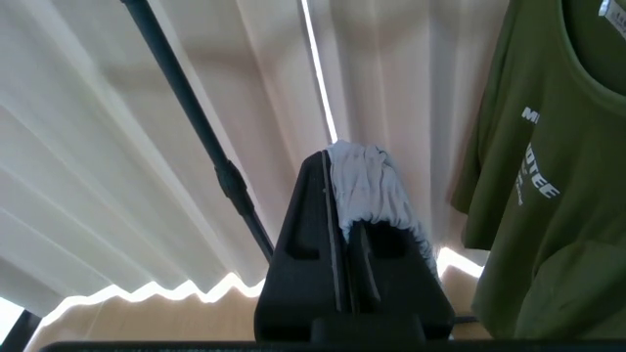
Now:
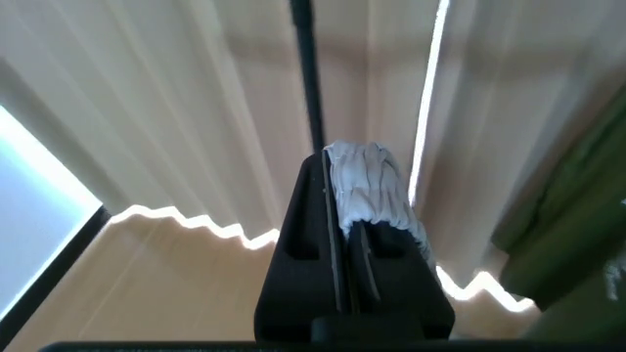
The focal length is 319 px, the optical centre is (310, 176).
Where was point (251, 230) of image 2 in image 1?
[206, 282]
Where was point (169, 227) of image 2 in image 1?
[115, 307]
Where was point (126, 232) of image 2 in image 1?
[64, 330]
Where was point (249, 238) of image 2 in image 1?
[206, 291]
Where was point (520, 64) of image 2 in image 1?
[391, 25]
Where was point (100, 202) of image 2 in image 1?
[21, 307]
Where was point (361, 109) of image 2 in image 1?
[266, 111]
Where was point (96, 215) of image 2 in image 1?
[20, 322]
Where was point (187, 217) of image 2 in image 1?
[131, 291]
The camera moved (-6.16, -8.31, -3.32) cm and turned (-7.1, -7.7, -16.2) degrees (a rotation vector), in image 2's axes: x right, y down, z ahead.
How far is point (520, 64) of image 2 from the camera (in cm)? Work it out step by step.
Same point in image 1: (391, 25)
Lens distortion: small
Without the rotation = (391, 25) rotated by (7.1, 7.7, 16.2) degrees = (496, 3)
Disparity in y = 3 - 64 = -61 px
Pixels from centre = 3 - 176 = -173 px
Depth = (focal length × move down - pixels from centre × move ahead) / disparity = (319 × (-8.31) - (-173) × (-3.32)) / (-61) = (-2650.89 - 574.36) / (-61) = -3225.25 / (-61) = 52.9 cm
